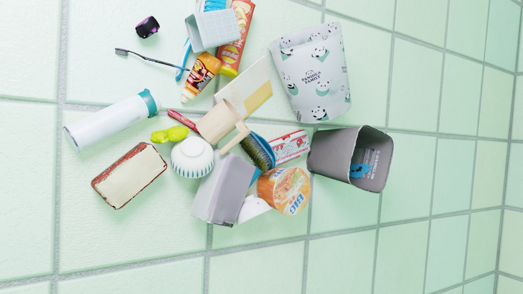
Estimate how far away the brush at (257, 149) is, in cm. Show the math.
Edges: (247, 135), (273, 168)
True span parallel to the image plane ≈ 12.5 cm
Span in the image = √((273 − 247)² + (168 − 135)²) = 42 px
Focal length ≈ 370 px
Depth = focal length × true span / span in the image = 370 × 12.5 / 42 = 110.1 cm
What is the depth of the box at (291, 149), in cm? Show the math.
Edges: (273, 152), (309, 138)
True span parallel to the image plane ≈ 12.4 cm
Span in the image = √((309 − 273)² + (152 − 138)²) = 39 px
Depth = focal length × true span / span in the image = 370 × 12.4 / 39 = 117.6 cm
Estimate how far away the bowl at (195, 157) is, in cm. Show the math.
Edges: (170, 157), (214, 157)
True span parallel to the image plane ≈ 11.5 cm
Span in the image = 214 − 170 = 44 px
Depth = focal length × true span / span in the image = 370 × 11.5 / 44 = 96.7 cm
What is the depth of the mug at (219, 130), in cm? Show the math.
Edges: (209, 111), (238, 143)
True span parallel to the image plane ≈ 11.7 cm
Span in the image = √((238 − 209)² + (143 − 111)²) = 43 px
Depth = focal length × true span / span in the image = 370 × 11.7 / 43 = 100.7 cm
